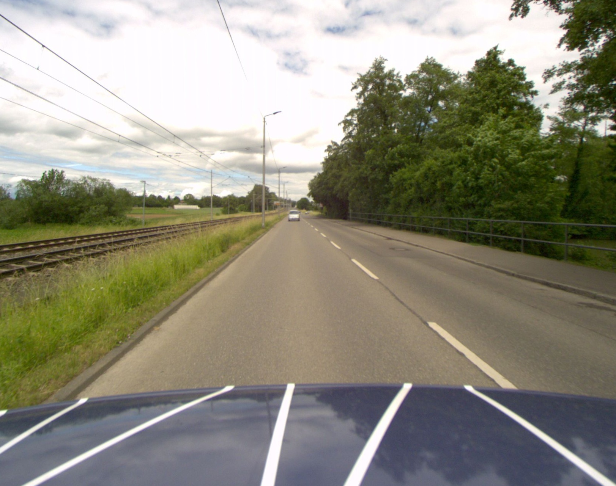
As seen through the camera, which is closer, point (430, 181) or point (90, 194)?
point (430, 181)

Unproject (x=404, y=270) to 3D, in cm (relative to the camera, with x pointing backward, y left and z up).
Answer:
(-965, -260, -72)

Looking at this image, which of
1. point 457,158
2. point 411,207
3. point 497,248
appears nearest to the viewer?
point 497,248

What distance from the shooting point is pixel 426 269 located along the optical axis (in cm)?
999

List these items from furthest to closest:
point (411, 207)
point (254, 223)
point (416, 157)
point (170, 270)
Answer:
point (416, 157)
point (411, 207)
point (254, 223)
point (170, 270)

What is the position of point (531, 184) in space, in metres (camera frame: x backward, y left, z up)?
(-15.80, -9.98, 2.68)

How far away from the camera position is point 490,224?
49.4 feet

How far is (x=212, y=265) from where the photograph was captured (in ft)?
32.5

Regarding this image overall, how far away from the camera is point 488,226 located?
1529 cm

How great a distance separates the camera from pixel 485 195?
642 inches

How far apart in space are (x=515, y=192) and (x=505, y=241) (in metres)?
3.08

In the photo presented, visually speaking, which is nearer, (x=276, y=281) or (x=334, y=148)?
(x=276, y=281)

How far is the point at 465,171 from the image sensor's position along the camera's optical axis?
17.7 m

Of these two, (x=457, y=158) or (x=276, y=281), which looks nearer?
(x=276, y=281)

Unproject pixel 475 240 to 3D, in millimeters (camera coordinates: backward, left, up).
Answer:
(-16573, -7772, 141)

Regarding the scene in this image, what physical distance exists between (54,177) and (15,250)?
2033 inches

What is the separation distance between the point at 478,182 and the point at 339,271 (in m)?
10.8

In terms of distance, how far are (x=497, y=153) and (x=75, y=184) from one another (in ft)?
204

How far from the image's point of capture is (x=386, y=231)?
82.6ft

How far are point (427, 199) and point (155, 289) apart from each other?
2030 cm

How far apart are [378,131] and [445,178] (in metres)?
15.2

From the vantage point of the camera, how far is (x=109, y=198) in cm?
5834

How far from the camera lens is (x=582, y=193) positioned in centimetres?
4389
